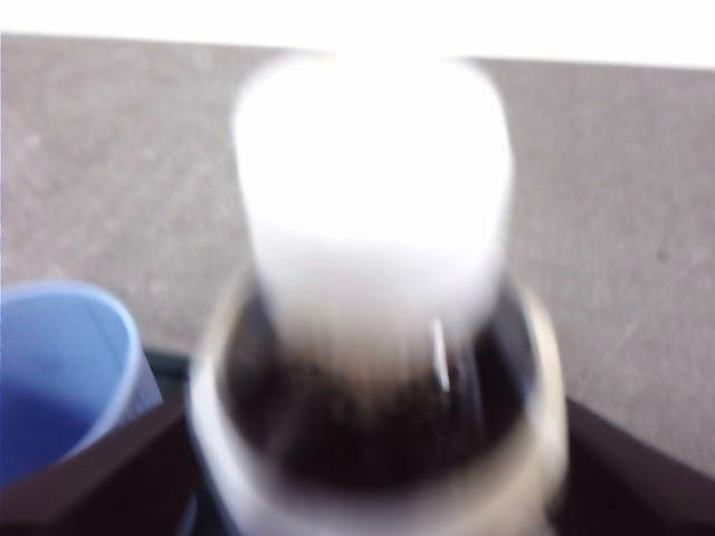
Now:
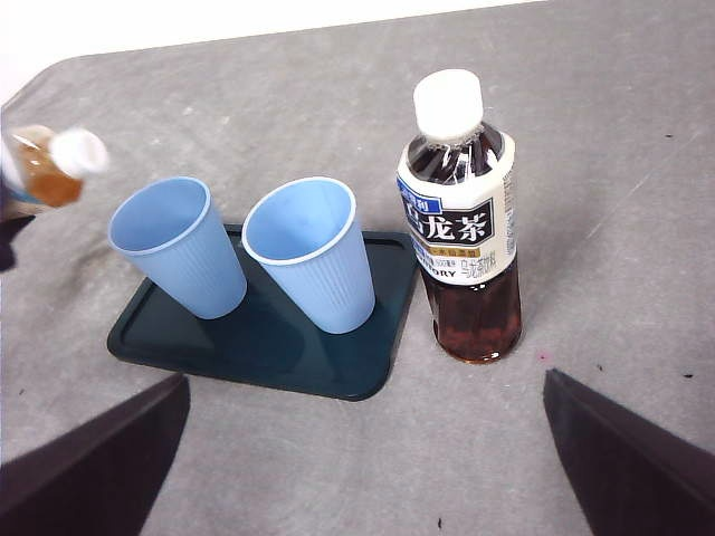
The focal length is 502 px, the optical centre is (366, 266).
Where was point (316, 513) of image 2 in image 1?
out of view
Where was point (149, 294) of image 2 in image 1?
out of view
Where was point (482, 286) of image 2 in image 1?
out of view
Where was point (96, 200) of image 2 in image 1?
out of view
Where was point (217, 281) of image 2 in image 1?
out of view
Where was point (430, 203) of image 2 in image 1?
out of view
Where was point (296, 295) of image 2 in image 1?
out of view
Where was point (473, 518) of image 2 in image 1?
out of view
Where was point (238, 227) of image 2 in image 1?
out of view
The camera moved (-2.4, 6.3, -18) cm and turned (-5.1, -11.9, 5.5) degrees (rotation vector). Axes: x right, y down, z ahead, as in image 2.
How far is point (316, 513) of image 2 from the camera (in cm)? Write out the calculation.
Match in image 1: out of view, so can't triangulate
Depth by eye ≈ 32.7 cm
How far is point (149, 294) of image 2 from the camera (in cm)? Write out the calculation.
Match in image 1: out of view, so can't triangulate
Depth by eye ≈ 48.8 cm
